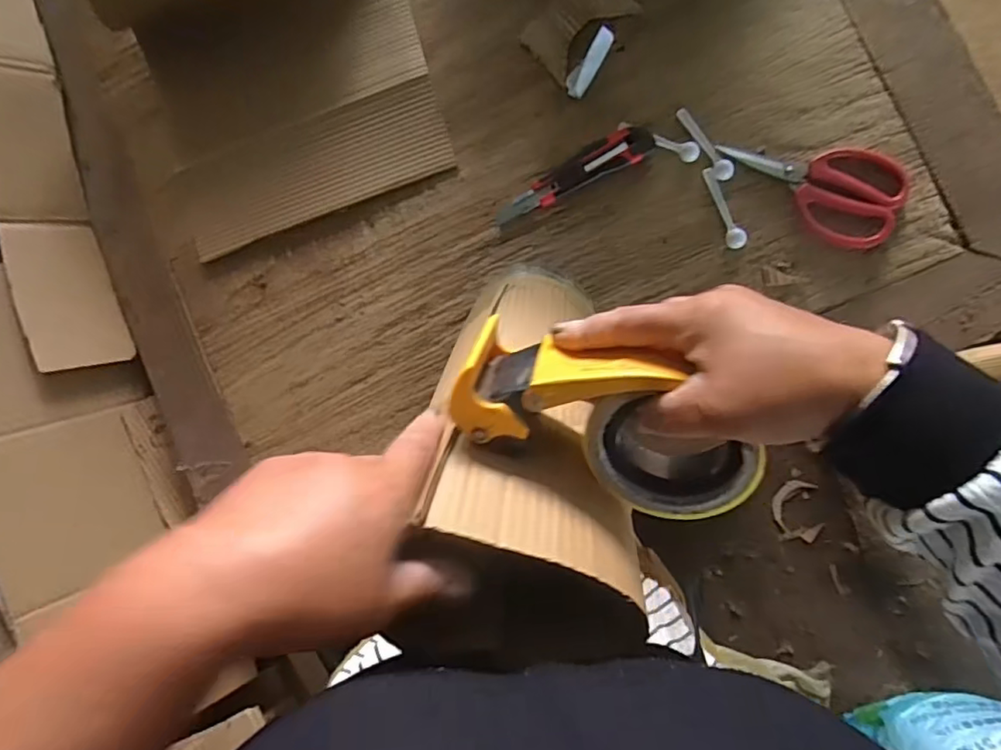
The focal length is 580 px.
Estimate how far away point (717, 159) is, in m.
0.629
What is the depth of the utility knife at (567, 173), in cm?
64.4
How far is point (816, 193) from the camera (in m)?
0.595
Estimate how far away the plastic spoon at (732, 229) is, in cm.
62.6
